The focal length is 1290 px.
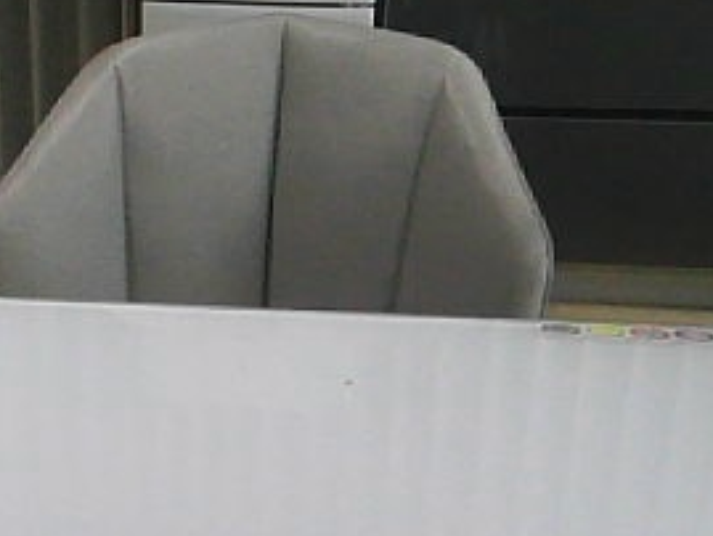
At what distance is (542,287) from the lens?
3.389ft

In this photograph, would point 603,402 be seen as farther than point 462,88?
No

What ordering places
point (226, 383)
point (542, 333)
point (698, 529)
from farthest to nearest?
point (542, 333) > point (226, 383) > point (698, 529)

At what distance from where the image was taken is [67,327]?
0.824 metres

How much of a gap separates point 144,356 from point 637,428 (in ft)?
0.939

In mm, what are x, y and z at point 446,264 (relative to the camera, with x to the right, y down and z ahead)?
(72, -3, 1081)

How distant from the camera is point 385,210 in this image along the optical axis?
3.692 feet

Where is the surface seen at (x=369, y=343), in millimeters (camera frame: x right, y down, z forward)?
(8, 48, 824)

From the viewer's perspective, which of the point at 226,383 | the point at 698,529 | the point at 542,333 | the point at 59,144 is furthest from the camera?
the point at 59,144

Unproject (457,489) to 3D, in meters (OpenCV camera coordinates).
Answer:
(0.048, 0.106, 0.631)

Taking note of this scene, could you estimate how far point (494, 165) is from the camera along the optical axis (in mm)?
1068

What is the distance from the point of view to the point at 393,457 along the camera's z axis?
2.166 ft

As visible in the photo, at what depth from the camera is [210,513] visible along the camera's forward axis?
58.8 centimetres

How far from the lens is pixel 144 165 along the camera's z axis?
113.7 centimetres

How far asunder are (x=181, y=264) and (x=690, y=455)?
569 millimetres

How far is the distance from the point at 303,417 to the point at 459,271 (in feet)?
1.280

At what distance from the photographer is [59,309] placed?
859 millimetres

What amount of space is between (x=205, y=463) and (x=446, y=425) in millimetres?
139

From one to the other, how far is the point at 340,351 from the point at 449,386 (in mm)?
78

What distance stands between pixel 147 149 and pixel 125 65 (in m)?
0.081

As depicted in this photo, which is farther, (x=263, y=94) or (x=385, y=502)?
(x=263, y=94)

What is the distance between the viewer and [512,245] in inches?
40.81

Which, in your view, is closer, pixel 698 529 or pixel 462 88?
pixel 698 529
